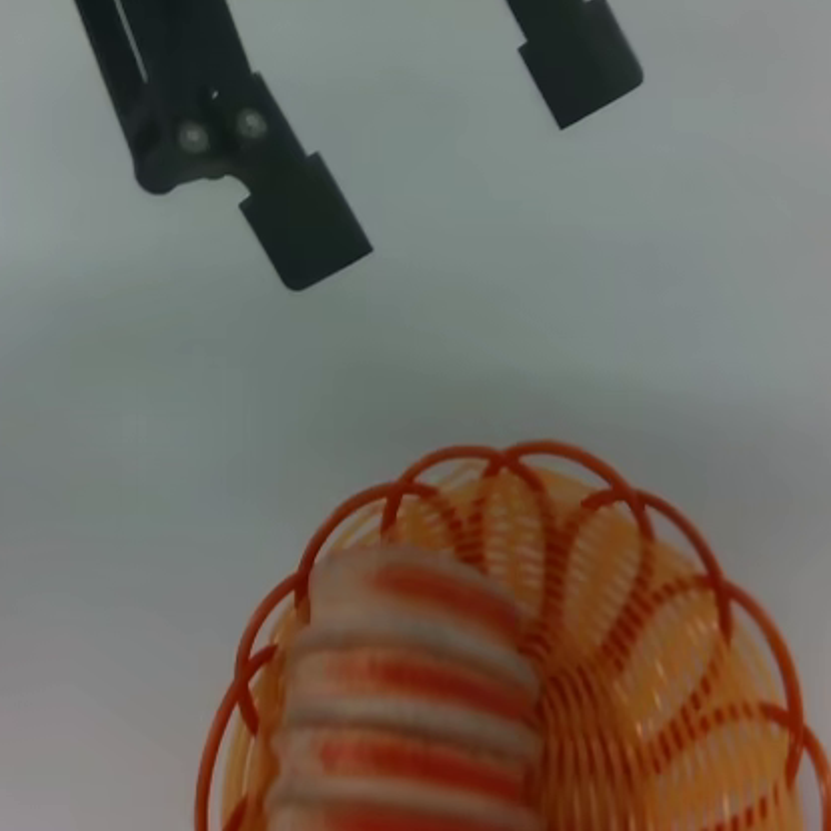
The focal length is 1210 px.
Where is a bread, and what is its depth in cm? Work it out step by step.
Position in the image: (387, 691)
Endpoints: (285, 686), (539, 686)
Span in the image = 539 - 285 = 254 px
True span: about 5.9 cm
Distance from the camera = focal length * true span / span in the image = 1210 * 5.9 / 254 = 28.1 cm
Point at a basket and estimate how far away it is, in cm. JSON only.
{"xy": [657, 621], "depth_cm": 28.4}
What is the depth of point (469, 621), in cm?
27.5
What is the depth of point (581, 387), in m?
0.34
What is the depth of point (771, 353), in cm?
34.9
